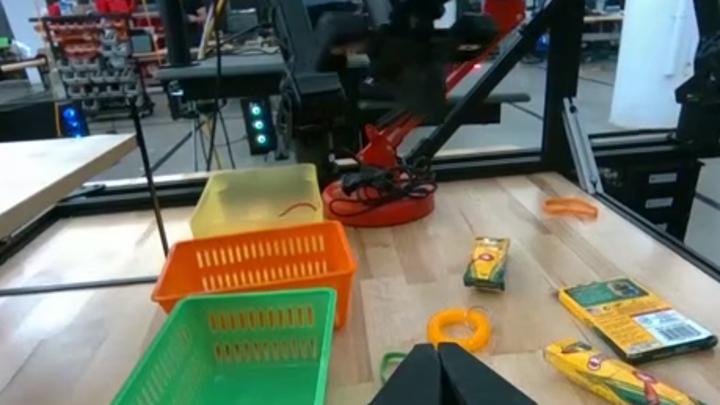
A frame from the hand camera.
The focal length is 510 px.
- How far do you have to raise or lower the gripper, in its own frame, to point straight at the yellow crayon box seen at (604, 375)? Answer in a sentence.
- You'd move 11.3 cm down.
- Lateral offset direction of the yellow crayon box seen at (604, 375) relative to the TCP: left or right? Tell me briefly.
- right
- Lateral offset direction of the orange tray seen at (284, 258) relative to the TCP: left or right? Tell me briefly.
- left
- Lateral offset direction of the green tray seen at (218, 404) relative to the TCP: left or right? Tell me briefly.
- left
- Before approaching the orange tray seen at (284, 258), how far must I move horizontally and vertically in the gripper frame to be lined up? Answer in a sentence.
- Move the gripper 11.2 cm left and 9.4 cm down.
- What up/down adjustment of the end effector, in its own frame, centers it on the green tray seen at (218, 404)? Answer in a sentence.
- The up/down move of the end effector in its own frame that lines it up with the green tray seen at (218, 404) is 14.6 cm down.
